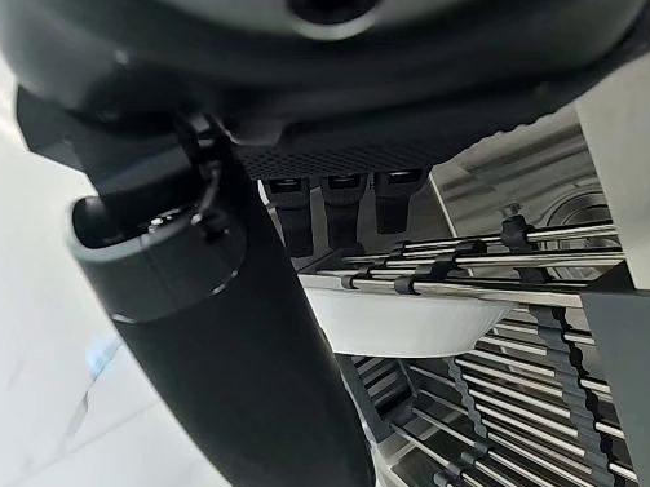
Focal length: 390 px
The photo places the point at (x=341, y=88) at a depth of 5.2 cm.
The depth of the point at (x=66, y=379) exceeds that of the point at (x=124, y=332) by 37.2 cm.
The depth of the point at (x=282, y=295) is 6.5 cm.
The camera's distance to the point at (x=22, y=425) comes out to 41.1 cm.
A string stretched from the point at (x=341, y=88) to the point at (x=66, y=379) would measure 52.2 cm.
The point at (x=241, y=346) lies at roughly 6.1 cm from the camera.
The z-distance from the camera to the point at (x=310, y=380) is 7.1 cm.
